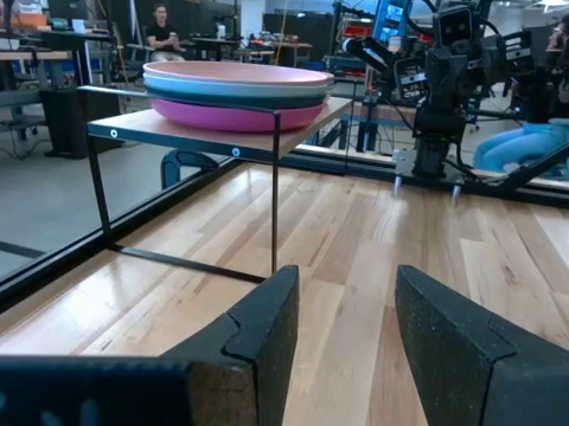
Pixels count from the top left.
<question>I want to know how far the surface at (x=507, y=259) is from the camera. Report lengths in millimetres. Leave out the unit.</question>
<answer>470</answer>
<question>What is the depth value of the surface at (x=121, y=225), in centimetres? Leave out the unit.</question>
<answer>49</answer>
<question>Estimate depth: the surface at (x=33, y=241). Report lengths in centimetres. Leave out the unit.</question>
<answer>215</answer>
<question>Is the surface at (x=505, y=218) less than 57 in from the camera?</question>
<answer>yes</answer>
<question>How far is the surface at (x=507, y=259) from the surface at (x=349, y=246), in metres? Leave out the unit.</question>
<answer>0.21</answer>
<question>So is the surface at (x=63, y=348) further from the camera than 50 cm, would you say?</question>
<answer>no</answer>
